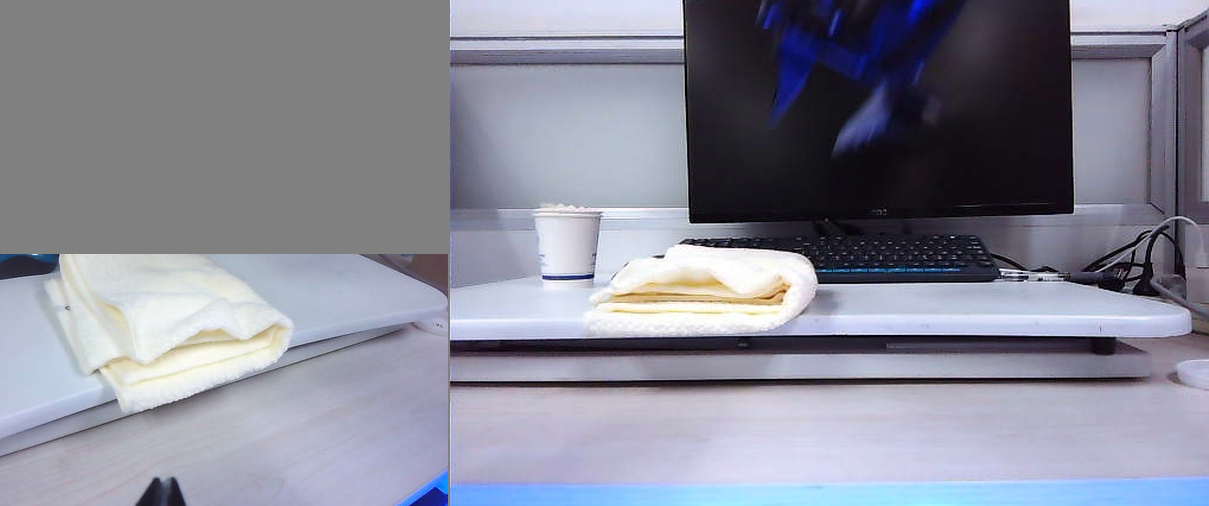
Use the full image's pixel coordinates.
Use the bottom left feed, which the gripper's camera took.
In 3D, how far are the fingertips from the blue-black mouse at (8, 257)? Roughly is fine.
around 36 centimetres

